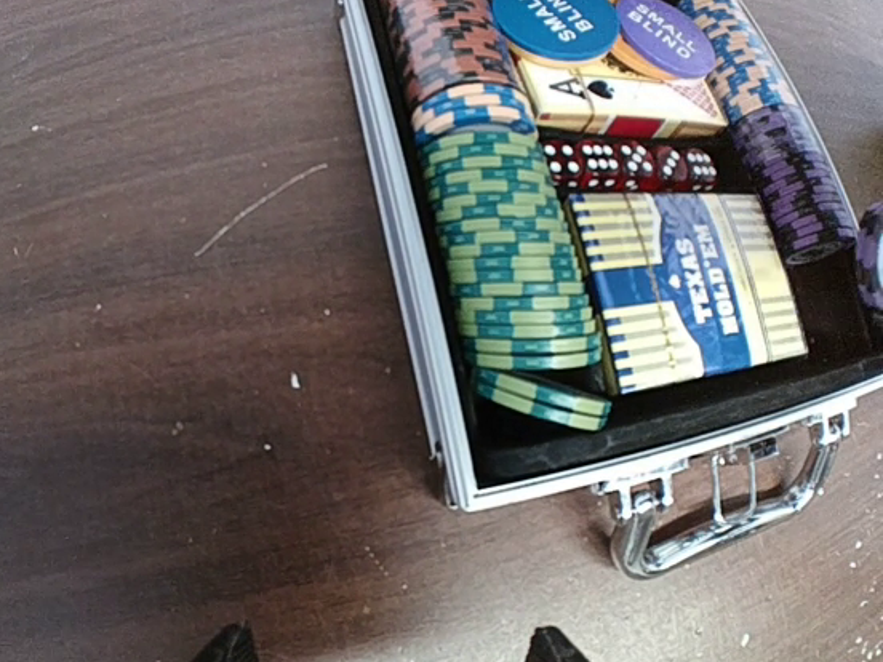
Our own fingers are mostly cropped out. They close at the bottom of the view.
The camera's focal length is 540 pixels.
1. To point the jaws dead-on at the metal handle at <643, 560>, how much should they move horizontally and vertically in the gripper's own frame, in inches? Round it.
3 to the right, 1 down
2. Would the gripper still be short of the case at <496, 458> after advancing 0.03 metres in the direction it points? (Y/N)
Y
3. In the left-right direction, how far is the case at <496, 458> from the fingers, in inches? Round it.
1 to the right
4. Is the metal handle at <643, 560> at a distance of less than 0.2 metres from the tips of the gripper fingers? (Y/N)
Y
